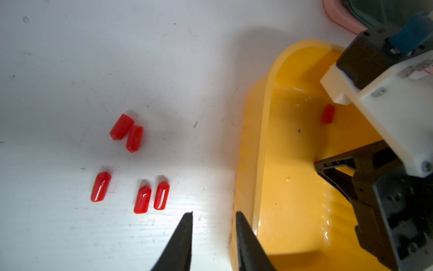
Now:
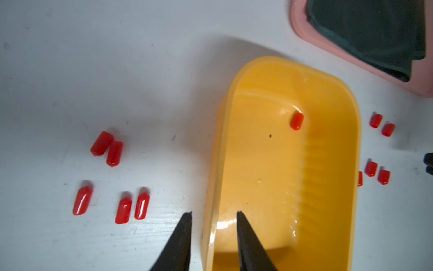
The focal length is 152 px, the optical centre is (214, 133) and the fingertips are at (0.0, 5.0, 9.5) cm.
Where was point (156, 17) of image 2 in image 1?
out of view
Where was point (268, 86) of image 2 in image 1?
[301, 74]
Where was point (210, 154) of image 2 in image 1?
[233, 144]
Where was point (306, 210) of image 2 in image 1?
[339, 210]
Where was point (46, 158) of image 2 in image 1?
[63, 140]
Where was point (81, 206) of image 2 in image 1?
[99, 192]
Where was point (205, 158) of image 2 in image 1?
[227, 147]
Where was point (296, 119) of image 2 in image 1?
[327, 112]
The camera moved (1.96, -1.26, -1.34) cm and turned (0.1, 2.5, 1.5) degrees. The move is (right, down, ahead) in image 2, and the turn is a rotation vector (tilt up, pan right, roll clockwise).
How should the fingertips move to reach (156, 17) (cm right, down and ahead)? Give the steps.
Match in image 1: out of view, so can't triangulate
Depth by eye ≈ 17.4 cm
Right of the camera ≈ -6.6 cm
Down from the camera ≈ -12.4 cm
From the fingertips = (right, down, depth) - fingertips = (-6.6, -12.4, 17.4) - (0.0, 5.0, 9.5) = (-6.6, -17.4, 7.9) cm
Between the fingers? no
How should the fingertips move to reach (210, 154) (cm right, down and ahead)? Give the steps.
Match in image 1: (233, 144)
Lens distortion: small
Corrected for the turn = (233, 144) rotated by (-0.1, -2.5, -1.5) degrees = (227, 144)
Shift in x = 227 - 210 = 17 px
Pixels from centre = 227 - 214 = 13 px
Depth = (focal length · move right - pixels from centre · move ahead) / shift = (152 · 1.96 - 13 · (-1.34)) / 17 = (297.92 - (-17.42)) / 17 = 315.34 / 17 = 18.5 cm
Right of the camera ≈ -0.5 cm
Down from the camera ≈ 2.4 cm
From the fingertips = (right, down, depth) - fingertips = (-0.5, 2.4, 18.5) - (0.0, 5.0, 9.5) = (-0.5, -2.6, 9.0) cm
Between the fingers? no
